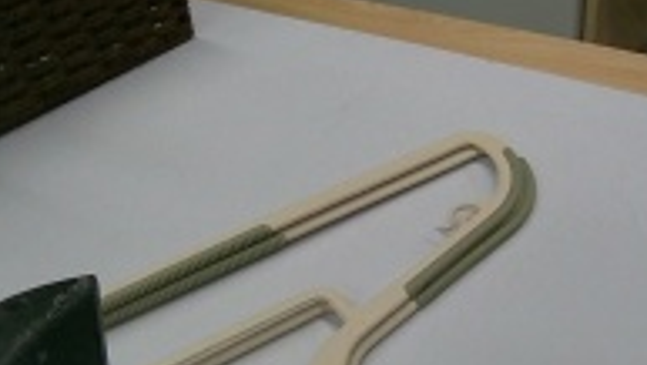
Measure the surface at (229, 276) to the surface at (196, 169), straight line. Close to 4.0 inches.
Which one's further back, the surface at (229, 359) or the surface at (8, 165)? the surface at (8, 165)
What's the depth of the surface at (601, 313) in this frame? About 11.2 inches from the camera.
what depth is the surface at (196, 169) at Maybe 16.5 inches.
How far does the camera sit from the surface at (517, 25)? Its depth is about 62.2 inches.
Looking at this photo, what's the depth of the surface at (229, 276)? Approximately 13.2 inches.
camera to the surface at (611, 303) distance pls Approximately 11.3 inches.
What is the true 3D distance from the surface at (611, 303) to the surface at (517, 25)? My estimate is 54.4 inches.
